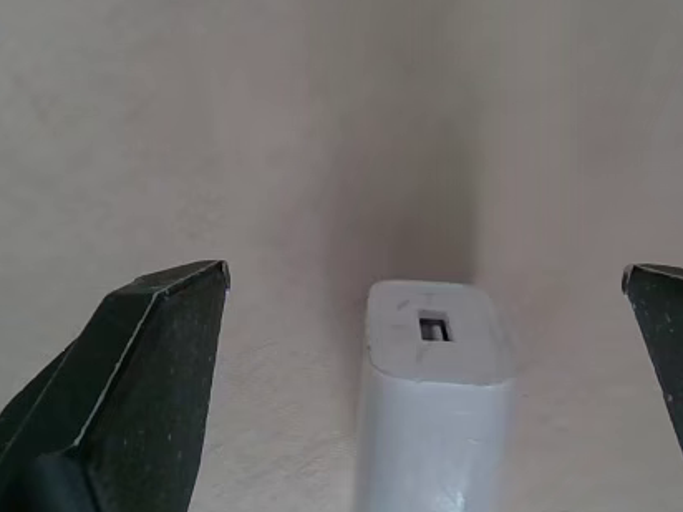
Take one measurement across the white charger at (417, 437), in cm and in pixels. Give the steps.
Actual size: about 2.2 cm
Opposite edges: (358, 433), (505, 443)
Size in pixels = sqrt((505 - 358)^2 + (443 - 433)^2) = 147 px
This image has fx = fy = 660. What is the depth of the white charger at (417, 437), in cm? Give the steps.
Distance = focal length * actual size / size in pixels = 660 * 2.2 / 147 = 9.9 cm
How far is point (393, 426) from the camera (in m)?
0.094
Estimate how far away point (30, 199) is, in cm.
12.9
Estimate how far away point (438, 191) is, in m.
0.133
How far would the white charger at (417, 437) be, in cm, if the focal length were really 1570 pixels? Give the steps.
Distance = focal length * actual size / size in pixels = 1570 * 2.2 / 147 = 23.5 cm
